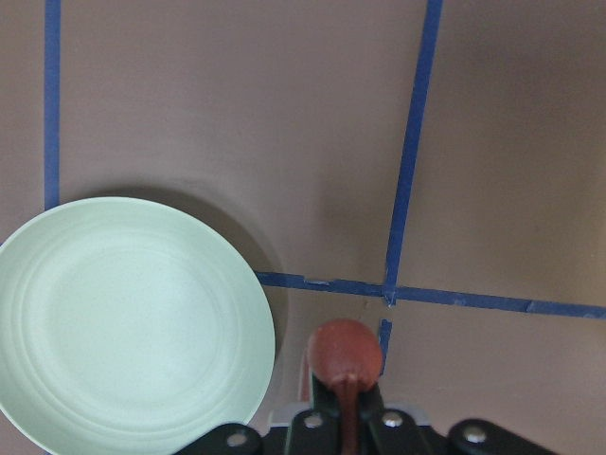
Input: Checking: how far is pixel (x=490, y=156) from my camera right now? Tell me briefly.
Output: Pixel (x=490, y=156) appears at a camera distance of 30.2 cm.
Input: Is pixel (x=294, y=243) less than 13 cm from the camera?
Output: nope
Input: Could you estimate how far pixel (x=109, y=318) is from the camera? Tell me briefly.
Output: The estimated depth of pixel (x=109, y=318) from the camera is 31.3 cm.
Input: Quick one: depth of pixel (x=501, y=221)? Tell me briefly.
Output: Pixel (x=501, y=221) sits 31.1 cm from the camera.
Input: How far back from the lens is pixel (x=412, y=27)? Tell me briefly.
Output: The range from the camera to pixel (x=412, y=27) is 28.5 cm.
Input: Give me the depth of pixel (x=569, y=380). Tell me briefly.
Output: The estimated depth of pixel (x=569, y=380) from the camera is 33.7 cm.
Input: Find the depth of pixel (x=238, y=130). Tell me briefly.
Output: Pixel (x=238, y=130) is at a depth of 29.5 cm.
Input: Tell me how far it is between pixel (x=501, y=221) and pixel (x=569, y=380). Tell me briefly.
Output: The Euclidean distance from pixel (x=501, y=221) to pixel (x=569, y=380) measures 14.0 cm.
